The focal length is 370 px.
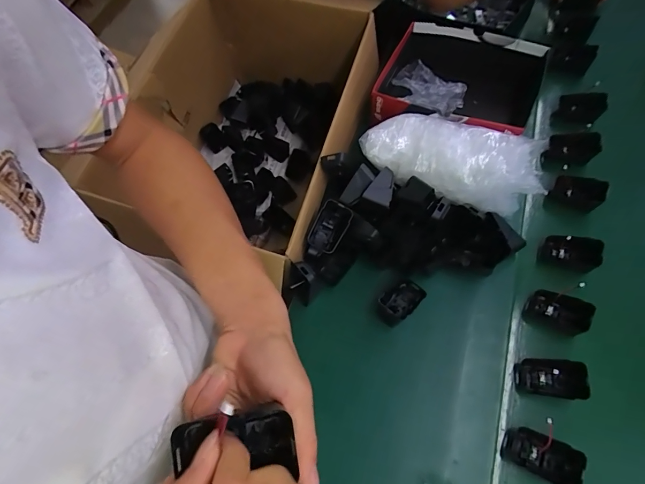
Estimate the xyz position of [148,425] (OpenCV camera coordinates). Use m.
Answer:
(-0.112, 0.119, 0.238)

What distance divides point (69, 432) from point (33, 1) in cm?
24.6

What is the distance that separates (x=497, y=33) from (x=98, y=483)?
781 millimetres

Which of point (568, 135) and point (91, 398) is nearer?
point (91, 398)

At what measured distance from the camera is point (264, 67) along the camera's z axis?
0.885 meters

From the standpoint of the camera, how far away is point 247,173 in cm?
85.4

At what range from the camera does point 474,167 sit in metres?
0.505

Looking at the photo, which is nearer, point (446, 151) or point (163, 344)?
point (163, 344)

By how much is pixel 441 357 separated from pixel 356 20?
61.0cm

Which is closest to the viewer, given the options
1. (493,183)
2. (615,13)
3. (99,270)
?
(99,270)

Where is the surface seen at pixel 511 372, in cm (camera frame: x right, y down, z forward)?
(25.0, 17.2, 48.7)

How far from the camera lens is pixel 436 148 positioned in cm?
52.1

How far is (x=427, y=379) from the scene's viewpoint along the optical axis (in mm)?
484

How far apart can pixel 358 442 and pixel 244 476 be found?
0.304 meters

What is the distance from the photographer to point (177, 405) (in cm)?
26.1

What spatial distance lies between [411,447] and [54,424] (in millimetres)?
388

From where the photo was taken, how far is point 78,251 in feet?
0.733

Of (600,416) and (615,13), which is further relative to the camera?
(615,13)

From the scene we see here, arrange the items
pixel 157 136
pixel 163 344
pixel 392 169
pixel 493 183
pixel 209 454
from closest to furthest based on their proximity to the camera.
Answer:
pixel 209 454, pixel 163 344, pixel 157 136, pixel 493 183, pixel 392 169

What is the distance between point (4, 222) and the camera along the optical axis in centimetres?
18.2

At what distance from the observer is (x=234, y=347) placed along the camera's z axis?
0.279 meters

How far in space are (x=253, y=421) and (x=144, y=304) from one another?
0.356ft

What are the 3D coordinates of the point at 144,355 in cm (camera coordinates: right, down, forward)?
(-11.7, 7.5, 24.4)
